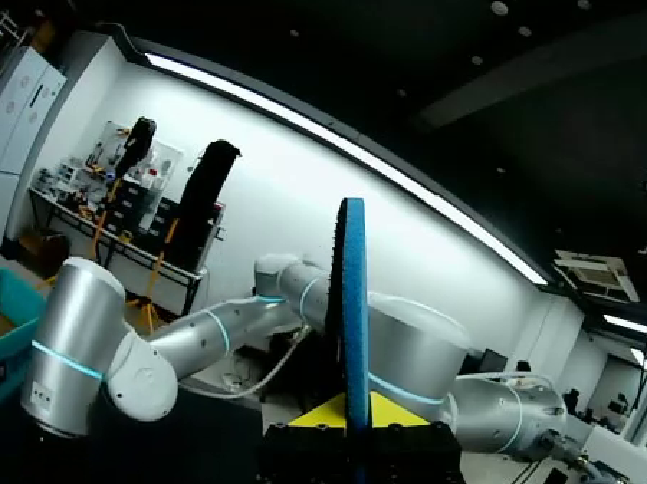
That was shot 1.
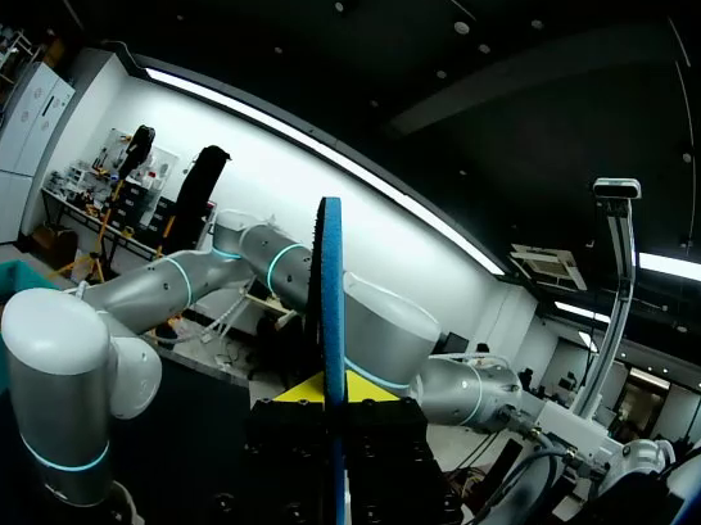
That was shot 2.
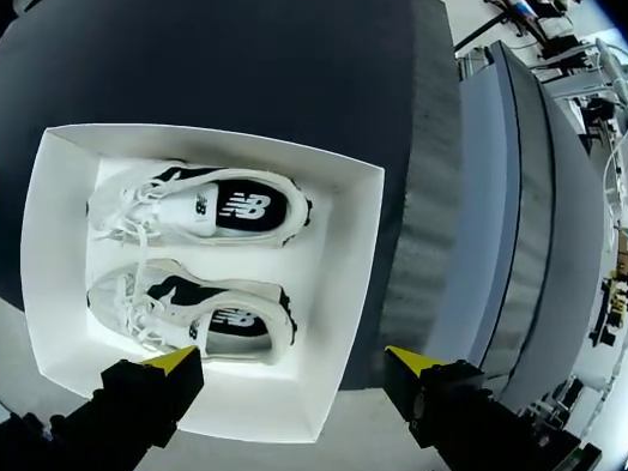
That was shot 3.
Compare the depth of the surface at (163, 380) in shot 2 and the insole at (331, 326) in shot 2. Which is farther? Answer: surface at (163, 380) in shot 2
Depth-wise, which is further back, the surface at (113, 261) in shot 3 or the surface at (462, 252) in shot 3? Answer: surface at (462, 252) in shot 3
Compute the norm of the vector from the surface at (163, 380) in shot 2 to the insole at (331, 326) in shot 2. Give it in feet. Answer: 2.9
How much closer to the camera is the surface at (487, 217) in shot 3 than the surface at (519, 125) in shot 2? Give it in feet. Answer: 4.8
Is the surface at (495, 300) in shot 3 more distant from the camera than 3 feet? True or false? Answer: false
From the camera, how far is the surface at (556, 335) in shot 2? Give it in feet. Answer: 16.0
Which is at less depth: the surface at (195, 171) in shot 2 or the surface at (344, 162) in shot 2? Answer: surface at (195, 171) in shot 2
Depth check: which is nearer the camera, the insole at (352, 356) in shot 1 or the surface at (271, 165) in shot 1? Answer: insole at (352, 356) in shot 1
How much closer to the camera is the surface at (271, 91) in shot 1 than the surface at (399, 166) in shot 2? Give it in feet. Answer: 1.5
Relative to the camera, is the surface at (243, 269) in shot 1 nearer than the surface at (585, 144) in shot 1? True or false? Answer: false
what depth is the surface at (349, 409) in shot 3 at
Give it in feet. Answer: 1.3
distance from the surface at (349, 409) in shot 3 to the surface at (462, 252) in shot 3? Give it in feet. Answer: 1.3
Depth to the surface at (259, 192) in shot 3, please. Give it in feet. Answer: 1.0
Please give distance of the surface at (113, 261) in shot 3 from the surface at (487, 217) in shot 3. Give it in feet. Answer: 2.4
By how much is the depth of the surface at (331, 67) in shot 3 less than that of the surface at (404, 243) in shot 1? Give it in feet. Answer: 10.3
